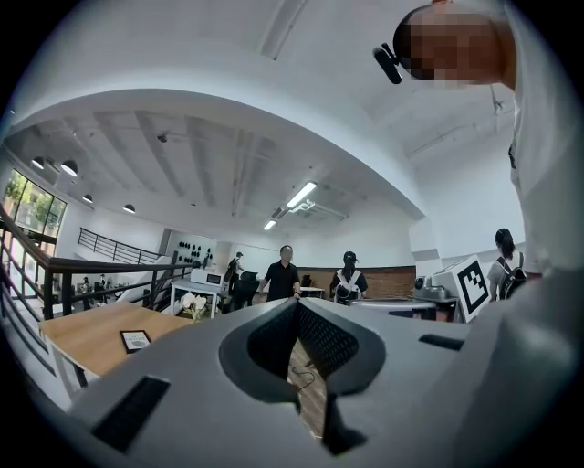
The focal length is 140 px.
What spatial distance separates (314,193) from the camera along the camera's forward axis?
11.584 ft

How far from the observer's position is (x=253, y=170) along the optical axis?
3.16m

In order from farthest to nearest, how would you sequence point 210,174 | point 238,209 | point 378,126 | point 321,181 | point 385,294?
1. point 238,209
2. point 210,174
3. point 321,181
4. point 385,294
5. point 378,126

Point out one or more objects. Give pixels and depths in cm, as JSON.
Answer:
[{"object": "flowers", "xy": [193, 307], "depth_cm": 59.3}]

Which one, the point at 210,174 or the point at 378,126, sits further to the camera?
the point at 210,174

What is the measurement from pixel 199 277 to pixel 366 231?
11.843ft

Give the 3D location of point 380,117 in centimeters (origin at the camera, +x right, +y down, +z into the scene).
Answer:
(118.5, -157.3, 137.4)

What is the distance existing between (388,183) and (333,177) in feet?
6.06

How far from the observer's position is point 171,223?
4919 mm

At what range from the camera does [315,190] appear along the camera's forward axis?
11.228 feet

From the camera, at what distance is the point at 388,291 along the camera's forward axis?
2.23 meters

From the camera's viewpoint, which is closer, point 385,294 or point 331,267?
point 385,294

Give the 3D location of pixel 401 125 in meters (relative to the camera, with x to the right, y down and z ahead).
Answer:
(1.639, -1.626, 1.462)

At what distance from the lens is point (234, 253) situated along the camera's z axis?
5.68 m

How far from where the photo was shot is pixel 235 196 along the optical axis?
422.1cm

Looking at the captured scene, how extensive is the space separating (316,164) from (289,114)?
212.8 cm

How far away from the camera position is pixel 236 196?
4.24 m

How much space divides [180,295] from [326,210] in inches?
159.92
